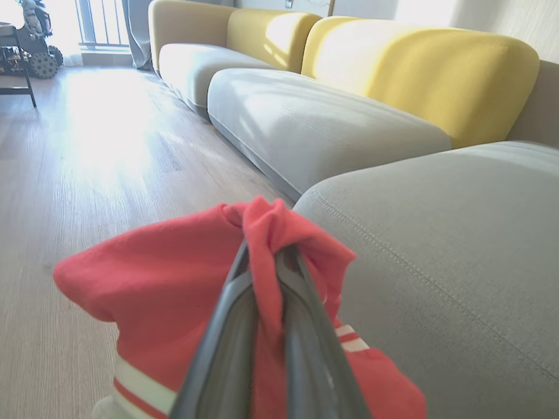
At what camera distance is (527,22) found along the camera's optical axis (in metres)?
1.03

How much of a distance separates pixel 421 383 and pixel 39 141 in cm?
170.7

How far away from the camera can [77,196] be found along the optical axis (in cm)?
98.9

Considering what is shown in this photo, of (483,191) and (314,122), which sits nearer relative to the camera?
(483,191)

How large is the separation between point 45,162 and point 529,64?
1.88 metres

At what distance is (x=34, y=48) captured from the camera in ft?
7.18

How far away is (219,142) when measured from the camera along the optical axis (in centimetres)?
150.8

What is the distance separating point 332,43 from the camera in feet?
4.86

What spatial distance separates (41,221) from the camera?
2.828 feet

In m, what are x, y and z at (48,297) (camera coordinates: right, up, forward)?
(-0.542, -0.208, 0.655)

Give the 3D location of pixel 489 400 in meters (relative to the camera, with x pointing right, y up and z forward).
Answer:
(0.236, -0.215, 0.315)

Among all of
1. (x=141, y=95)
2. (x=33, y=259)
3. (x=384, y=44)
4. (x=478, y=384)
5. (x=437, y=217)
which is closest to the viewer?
(x=478, y=384)

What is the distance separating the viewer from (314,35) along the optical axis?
1595mm

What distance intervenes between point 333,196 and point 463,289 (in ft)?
0.82

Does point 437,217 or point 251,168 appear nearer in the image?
point 437,217

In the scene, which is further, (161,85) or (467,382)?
(161,85)

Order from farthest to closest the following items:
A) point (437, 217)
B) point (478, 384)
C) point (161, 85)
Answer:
point (161, 85)
point (437, 217)
point (478, 384)

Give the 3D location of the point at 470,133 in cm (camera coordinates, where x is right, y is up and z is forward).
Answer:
(69.0, 27.6, 101.8)

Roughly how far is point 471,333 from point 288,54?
1.82 m

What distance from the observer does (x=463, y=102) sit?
99.6 centimetres

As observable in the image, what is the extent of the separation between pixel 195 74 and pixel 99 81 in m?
1.26

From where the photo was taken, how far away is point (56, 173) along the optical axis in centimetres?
109.3

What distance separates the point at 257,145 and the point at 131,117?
39.71 inches
